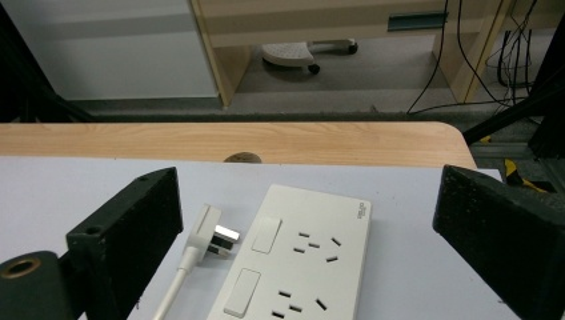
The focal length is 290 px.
Under 200 cm from the camera, the spot at (471,36)? Answer yes or no. Answer: Yes.
Where along the depth axis is the spot at (464,124), counting from the camera? Round it. Answer: 126 cm.
Which is further into the scene, the spot at (185,30) or the spot at (172,298)? Answer: The spot at (185,30).
what depth is the spot at (72,203) at
Round it. Answer: 30 cm.
